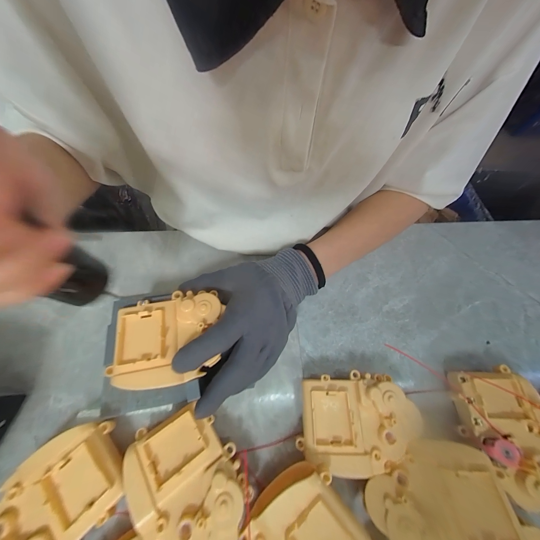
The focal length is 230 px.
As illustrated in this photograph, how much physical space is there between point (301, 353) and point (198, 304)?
0.12 meters

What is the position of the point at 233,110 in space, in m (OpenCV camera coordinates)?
(-0.026, -0.114, 0.163)

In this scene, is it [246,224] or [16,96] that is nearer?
[16,96]

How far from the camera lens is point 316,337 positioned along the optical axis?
252mm

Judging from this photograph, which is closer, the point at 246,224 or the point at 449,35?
the point at 449,35

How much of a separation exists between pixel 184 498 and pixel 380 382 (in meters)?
0.18

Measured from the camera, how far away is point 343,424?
194 millimetres

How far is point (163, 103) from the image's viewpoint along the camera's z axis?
6.23 inches

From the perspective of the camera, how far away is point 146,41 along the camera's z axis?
13.5cm

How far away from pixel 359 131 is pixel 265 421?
0.879ft

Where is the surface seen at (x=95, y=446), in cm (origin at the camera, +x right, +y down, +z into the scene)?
(-13.6, 13.8, 17.9)

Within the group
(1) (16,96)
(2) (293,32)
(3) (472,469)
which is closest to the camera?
(2) (293,32)

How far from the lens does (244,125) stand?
0.558ft

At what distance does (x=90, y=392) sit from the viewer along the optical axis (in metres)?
0.22

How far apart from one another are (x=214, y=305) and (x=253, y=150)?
131 mm

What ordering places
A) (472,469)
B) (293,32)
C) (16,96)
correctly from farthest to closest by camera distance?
(472,469) > (16,96) > (293,32)

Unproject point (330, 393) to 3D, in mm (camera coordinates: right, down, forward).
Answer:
(53, 109, 202)

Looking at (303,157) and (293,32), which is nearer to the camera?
(293,32)

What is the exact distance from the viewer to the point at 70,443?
17.7 centimetres

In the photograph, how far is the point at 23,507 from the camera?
164 millimetres

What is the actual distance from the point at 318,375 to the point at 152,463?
158 mm

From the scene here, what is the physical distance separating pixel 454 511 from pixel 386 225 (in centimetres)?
25.4

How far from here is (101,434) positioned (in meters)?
0.19
